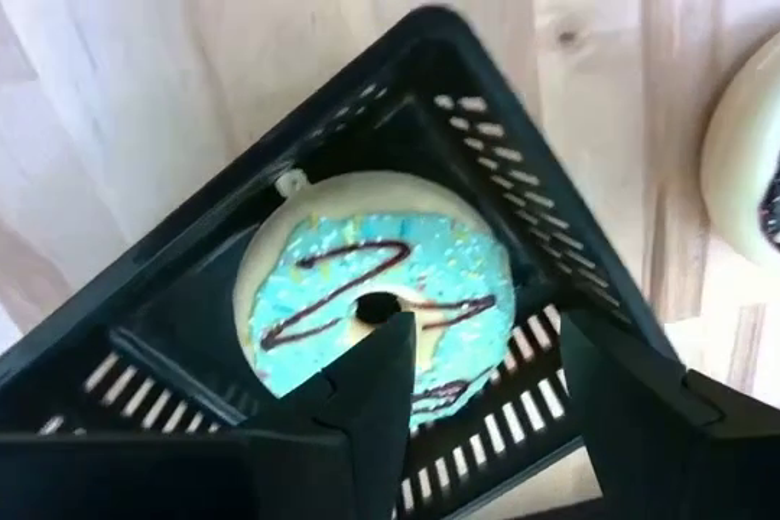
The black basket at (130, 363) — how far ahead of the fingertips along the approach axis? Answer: Estimated 3.4 cm.
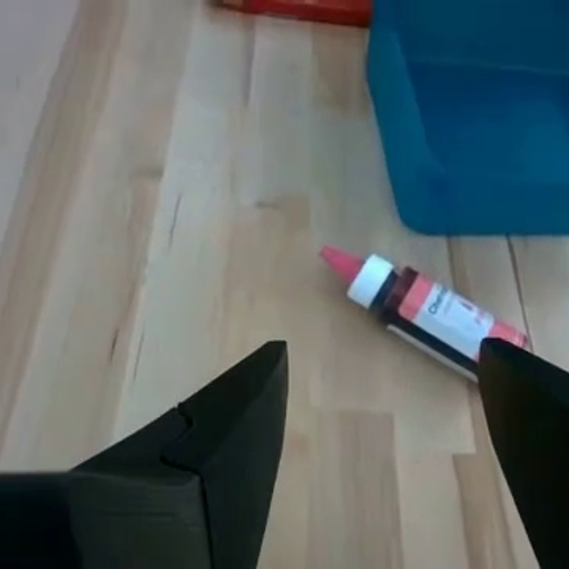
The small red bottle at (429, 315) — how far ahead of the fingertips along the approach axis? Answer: Estimated 14.2 cm.
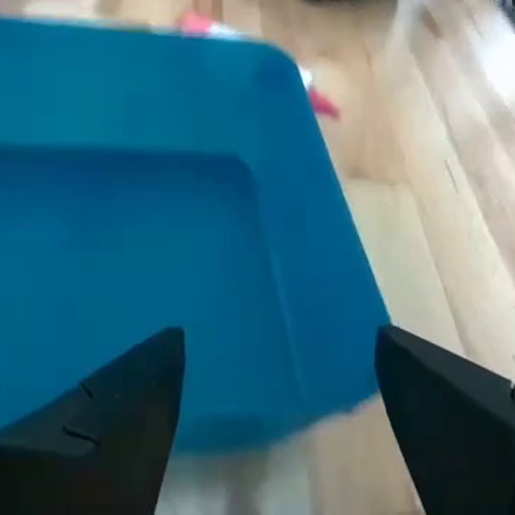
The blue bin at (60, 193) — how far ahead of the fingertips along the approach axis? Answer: Estimated 13.8 cm.
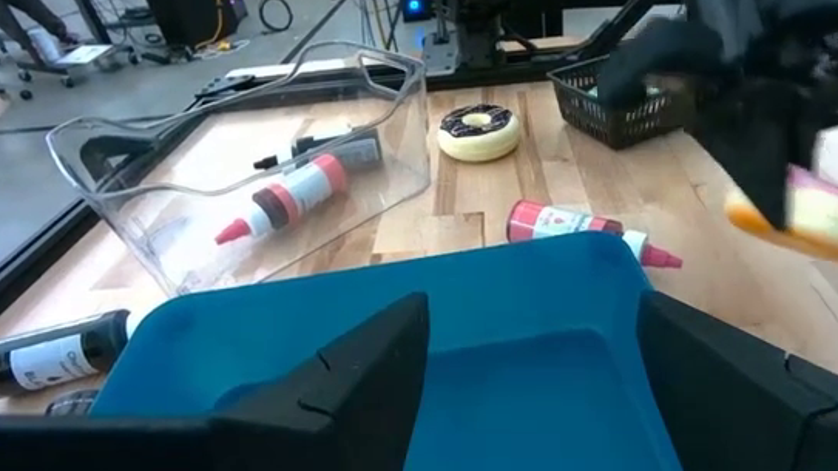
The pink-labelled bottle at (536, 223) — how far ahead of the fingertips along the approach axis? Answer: Estimated 23.2 cm.
